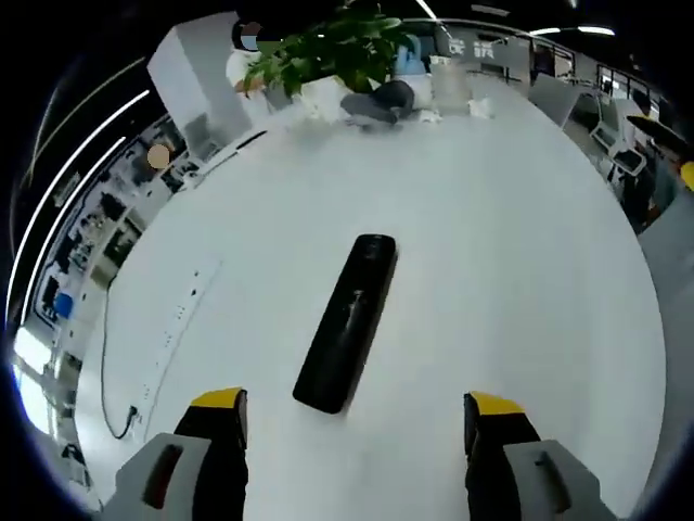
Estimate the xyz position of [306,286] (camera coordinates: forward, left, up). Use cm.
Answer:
(20.9, 4.9, -0.6)

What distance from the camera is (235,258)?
258 mm

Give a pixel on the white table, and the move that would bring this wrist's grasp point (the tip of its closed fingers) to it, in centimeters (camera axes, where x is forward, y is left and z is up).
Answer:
(488,250), offset (6.1, -12.1, 7.7)

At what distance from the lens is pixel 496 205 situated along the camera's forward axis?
213 mm

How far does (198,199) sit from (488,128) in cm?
65.8

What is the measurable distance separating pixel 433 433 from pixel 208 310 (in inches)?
9.94

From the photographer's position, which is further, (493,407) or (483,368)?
(483,368)

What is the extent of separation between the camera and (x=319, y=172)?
32.6 cm

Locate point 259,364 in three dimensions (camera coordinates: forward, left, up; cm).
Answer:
(17.5, 8.6, -7.3)

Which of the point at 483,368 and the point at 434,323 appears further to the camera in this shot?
the point at 434,323

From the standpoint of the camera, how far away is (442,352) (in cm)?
15.0

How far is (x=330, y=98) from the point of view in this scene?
1.295 feet

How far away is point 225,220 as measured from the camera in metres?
0.323

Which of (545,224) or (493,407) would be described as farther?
(545,224)

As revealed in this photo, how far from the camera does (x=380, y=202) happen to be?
251 millimetres

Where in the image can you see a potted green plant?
[335, 54]

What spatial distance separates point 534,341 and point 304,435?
18.5cm

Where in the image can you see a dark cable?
[103, 380]

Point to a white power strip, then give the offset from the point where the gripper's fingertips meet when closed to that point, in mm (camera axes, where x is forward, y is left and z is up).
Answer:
(174,327), offset (99, 240, -12)

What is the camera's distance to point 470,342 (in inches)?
5.84

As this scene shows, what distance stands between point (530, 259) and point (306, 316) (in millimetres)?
212

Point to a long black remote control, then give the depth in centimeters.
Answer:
(349, 321), 16.4 centimeters
